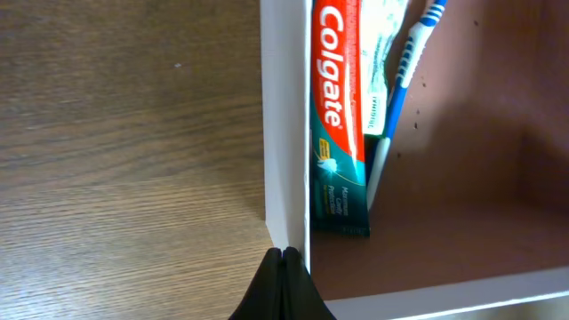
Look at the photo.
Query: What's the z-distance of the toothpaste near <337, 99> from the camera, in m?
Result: The camera is 0.124 m from the toothpaste near <337, 99>.
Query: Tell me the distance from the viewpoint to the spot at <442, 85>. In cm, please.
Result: About 18.6 cm.
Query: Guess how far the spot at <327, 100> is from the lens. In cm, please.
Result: The camera is 12.4 cm from the spot at <327, 100>.
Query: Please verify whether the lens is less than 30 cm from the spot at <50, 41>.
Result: Yes
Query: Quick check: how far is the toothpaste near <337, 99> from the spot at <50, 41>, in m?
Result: Estimated: 0.145 m.
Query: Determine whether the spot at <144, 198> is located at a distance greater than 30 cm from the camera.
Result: No
